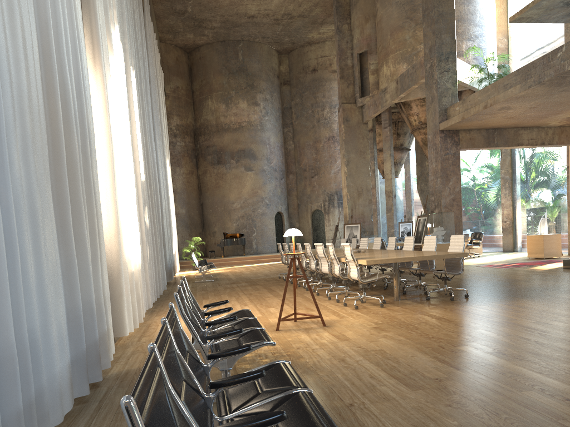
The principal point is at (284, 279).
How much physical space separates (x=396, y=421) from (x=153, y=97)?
13866 mm

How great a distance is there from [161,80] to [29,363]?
1974 cm

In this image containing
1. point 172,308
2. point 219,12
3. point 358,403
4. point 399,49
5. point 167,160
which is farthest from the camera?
point 219,12

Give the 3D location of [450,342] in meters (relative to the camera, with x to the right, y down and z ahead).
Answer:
(1.67, 0.64, 4.96)

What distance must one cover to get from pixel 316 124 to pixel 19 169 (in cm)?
2573

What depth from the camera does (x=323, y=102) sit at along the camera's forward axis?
87.8 ft

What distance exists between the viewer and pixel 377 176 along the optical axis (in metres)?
21.8

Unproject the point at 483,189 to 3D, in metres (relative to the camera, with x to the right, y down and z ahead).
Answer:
(15.91, -7.24, 39.22)

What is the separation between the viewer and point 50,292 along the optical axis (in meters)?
3.15

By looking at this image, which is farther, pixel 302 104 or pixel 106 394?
pixel 302 104

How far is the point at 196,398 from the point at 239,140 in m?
25.1

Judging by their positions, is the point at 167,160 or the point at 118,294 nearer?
the point at 118,294

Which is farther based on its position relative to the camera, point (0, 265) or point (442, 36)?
point (442, 36)

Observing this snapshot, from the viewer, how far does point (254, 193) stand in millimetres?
26250

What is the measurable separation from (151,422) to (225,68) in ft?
88.7

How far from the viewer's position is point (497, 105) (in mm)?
11251

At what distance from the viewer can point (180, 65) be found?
26024 mm

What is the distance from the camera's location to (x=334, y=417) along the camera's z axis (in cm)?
316

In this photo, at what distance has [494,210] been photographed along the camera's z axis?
38.4 m

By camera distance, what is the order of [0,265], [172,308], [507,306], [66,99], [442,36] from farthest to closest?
[442,36], [507,306], [66,99], [172,308], [0,265]

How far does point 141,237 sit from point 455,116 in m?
8.89

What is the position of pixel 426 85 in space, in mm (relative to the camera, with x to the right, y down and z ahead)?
(4090, -5636, 14179)

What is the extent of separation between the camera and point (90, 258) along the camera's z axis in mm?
4239
